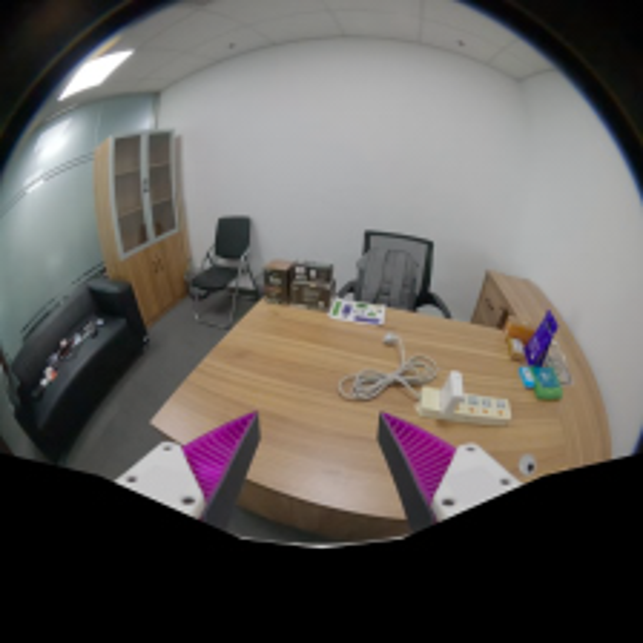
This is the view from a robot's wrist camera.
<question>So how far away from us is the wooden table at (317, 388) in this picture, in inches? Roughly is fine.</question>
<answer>24 in.</answer>
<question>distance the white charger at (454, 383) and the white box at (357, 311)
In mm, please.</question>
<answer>492 mm.</answer>
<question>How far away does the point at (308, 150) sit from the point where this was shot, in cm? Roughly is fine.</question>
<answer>156 cm.</answer>
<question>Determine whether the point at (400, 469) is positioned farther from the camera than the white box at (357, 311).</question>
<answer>No.</answer>
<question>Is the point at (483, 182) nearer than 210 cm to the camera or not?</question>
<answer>Yes.</answer>
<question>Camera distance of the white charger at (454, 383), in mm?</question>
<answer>475 mm.</answer>
